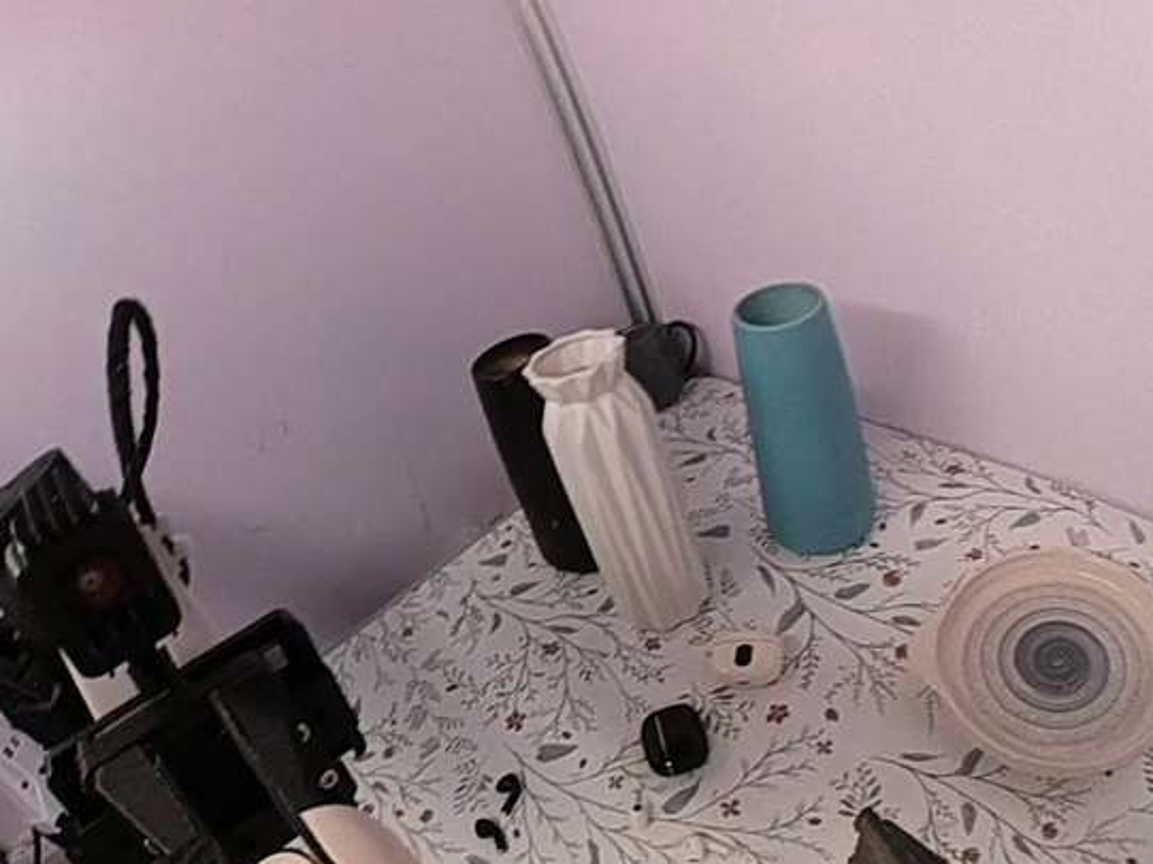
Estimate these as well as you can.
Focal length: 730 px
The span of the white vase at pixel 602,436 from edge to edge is 7.4 centimeters.
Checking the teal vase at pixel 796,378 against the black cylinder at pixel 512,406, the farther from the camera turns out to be the black cylinder.
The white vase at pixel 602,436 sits 47.7 centimeters from the camera.
